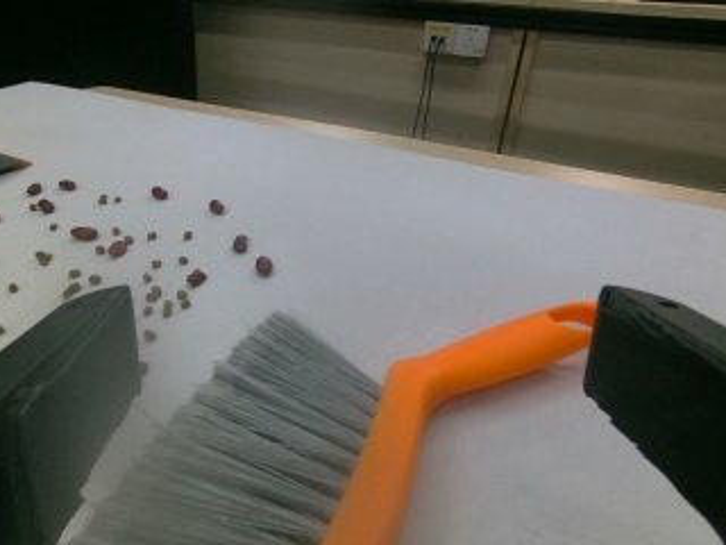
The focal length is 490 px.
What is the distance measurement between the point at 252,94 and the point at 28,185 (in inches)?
54.47

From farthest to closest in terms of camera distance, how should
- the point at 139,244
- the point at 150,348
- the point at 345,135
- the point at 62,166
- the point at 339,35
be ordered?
the point at 339,35 → the point at 345,135 → the point at 62,166 → the point at 139,244 → the point at 150,348

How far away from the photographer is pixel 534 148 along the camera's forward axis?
142.9 centimetres

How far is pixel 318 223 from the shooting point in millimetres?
307

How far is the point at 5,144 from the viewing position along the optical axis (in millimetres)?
396

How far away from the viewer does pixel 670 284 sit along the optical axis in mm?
276

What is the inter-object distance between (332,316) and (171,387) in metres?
0.08

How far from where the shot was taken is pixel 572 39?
1277 millimetres

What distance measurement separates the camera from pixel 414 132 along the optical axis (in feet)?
4.92

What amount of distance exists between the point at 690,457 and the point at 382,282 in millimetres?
185

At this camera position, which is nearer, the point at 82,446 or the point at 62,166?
the point at 82,446

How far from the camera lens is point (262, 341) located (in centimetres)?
20.0

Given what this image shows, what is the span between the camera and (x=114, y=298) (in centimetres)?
7.7

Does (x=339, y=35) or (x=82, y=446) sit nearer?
(x=82, y=446)

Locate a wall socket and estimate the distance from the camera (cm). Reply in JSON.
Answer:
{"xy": [454, 39], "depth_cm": 134.5}

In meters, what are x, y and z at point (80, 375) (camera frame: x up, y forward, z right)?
(-0.014, 0.064, -0.039)

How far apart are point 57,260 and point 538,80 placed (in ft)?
4.44

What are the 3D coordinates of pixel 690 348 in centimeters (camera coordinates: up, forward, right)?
(-1.1, 7.7, 4.8)
